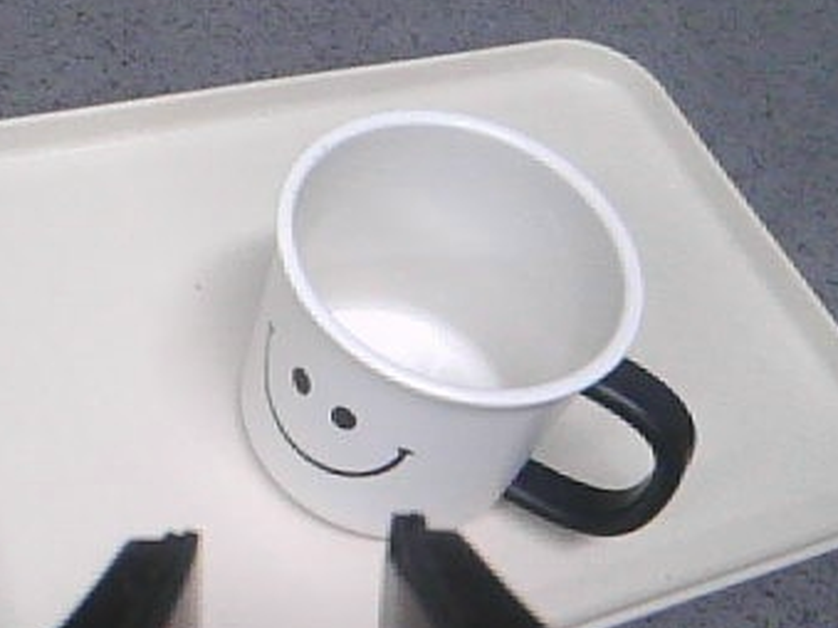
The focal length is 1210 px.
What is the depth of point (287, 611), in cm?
32.8
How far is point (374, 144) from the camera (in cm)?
31.8
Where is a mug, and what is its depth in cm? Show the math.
Location: (453, 288)
Opposite edges: (464, 114), (468, 517)
Span in the image = sqrt((468 - 464)^2 + (517 - 114)^2) = 403 px
Actual span: about 10.8 cm
Distance = focal length * actual span / span in the image = 1210 * 10.8 / 403 = 32.4 cm
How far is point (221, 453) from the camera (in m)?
0.35
